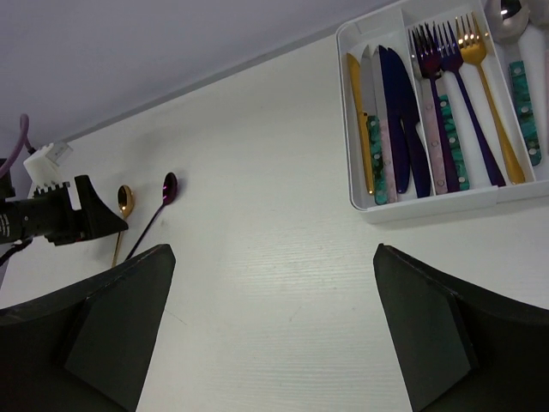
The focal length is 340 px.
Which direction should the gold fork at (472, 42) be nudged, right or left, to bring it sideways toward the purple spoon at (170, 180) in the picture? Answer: Left.
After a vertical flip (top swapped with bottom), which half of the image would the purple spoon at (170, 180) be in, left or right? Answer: Left.
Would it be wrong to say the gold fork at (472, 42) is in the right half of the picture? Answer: No.
